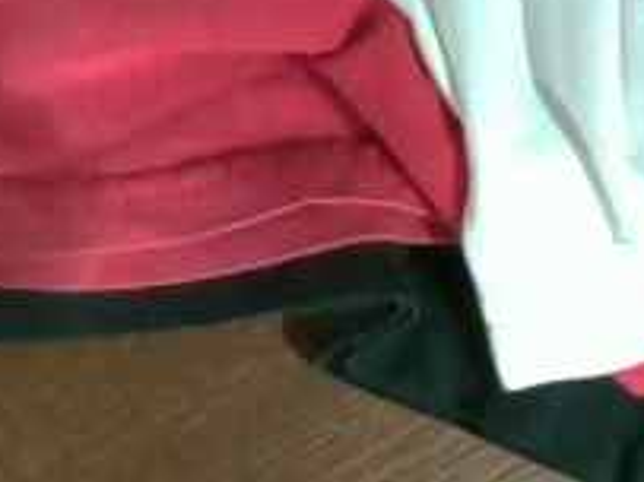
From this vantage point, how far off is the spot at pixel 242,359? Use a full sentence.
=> From where the picture was taken, the spot at pixel 242,359 is about 20.4 cm away.
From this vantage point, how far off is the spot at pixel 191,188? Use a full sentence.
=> From where the picture was taken, the spot at pixel 191,188 is about 19.7 cm away.
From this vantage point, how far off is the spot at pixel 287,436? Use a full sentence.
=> From where the picture was taken, the spot at pixel 287,436 is about 20.5 cm away.
